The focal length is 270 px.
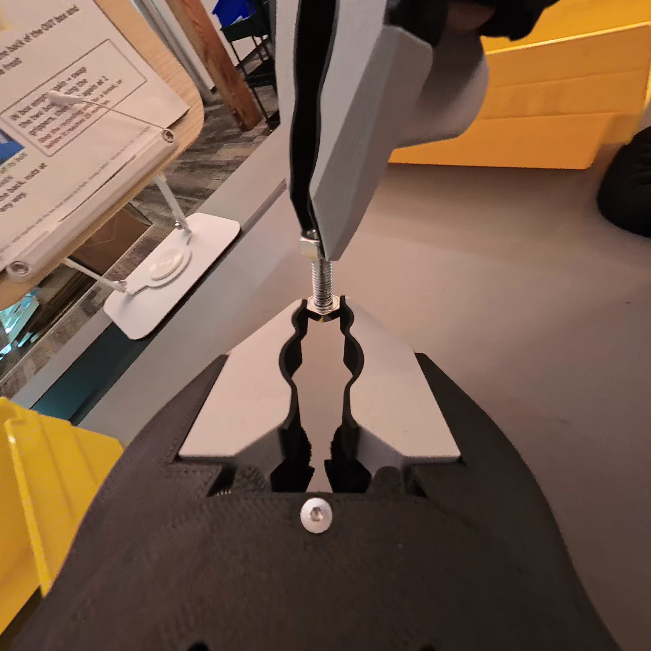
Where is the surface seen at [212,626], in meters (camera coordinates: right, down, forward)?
(-0.016, 0.043, 0.039)

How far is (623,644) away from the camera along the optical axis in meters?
0.120

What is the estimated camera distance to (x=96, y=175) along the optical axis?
0.886 feet

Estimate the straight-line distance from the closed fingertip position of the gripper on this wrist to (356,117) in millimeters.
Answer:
92

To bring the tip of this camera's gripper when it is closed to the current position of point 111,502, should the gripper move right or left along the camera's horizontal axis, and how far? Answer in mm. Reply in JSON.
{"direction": "left", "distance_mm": 43}

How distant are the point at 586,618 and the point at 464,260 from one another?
24.6 centimetres

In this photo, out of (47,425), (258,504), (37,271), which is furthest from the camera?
(37,271)

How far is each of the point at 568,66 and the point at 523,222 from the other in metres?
0.104

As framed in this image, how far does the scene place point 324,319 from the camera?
0.133 metres

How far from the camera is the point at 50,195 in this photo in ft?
0.839

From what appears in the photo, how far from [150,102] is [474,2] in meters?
0.349

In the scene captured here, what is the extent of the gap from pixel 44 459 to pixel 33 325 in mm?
2852

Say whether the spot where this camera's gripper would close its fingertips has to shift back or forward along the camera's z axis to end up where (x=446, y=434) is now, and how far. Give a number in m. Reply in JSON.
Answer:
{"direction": "back", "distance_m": 0.084}

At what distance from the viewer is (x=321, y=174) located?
84 mm

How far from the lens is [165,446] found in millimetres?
66

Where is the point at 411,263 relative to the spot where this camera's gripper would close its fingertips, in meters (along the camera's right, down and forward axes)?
(0.085, -0.046, 0.114)

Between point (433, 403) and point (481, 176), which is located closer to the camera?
point (433, 403)

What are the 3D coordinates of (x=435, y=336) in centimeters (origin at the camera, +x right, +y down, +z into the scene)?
(9.0, 0.9, 22.2)

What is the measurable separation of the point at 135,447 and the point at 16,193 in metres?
0.327

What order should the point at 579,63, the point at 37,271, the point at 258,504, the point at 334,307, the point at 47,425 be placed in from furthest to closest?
the point at 37,271
the point at 47,425
the point at 579,63
the point at 334,307
the point at 258,504

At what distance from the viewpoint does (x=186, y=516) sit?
50 millimetres

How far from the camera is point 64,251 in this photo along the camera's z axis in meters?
0.266

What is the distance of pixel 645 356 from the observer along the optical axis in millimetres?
167

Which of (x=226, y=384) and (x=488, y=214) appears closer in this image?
(x=226, y=384)

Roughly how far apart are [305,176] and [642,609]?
9.42 inches

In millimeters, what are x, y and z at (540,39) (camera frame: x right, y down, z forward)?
(255, -339, 324)

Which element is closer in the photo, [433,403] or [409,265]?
[433,403]
